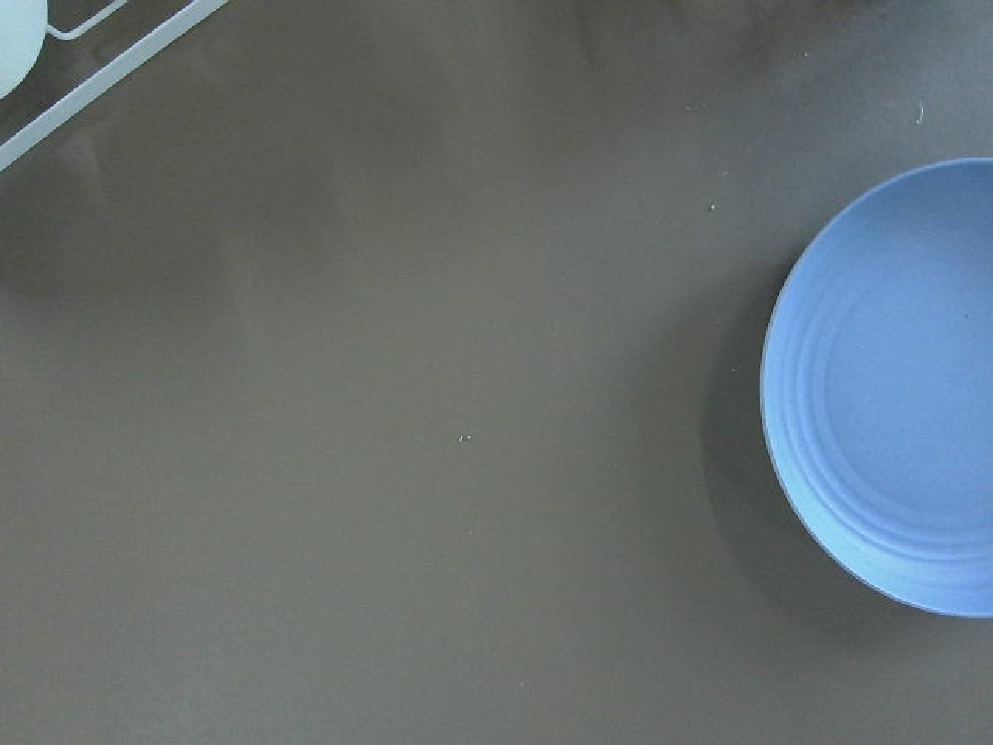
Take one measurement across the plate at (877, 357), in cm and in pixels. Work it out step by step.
True size: about 19.8 cm
Edge pixels: (876, 188), (876, 587)
Apparent size = 587 - 188 = 399 px
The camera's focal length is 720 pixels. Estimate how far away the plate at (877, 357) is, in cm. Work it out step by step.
Depth = focal length * true size / apparent size = 720 * 19.8 / 399 = 35.7 cm
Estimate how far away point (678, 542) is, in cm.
37.4
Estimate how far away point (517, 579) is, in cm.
37.0
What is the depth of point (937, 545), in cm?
37.3
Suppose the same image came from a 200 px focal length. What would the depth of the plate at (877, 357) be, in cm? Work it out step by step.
Depth = focal length * true size / apparent size = 200 * 19.8 / 399 = 9.9 cm
